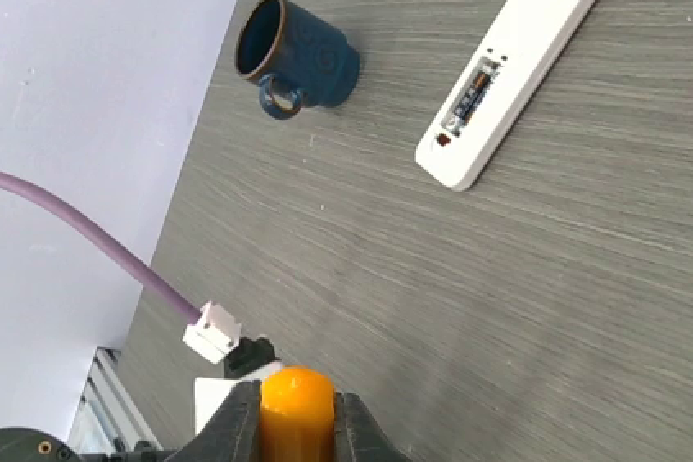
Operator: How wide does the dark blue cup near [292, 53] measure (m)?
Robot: 0.094 m
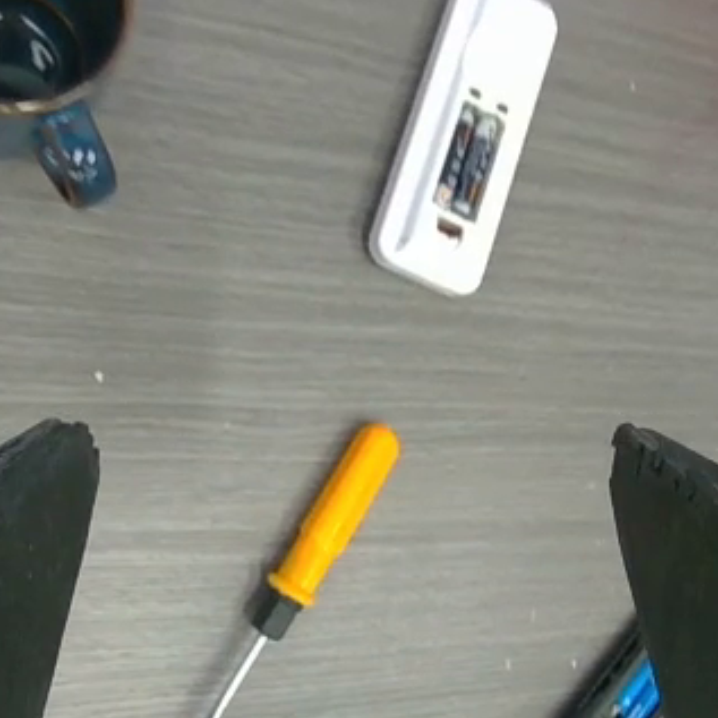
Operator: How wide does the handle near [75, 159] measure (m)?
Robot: 0.018 m
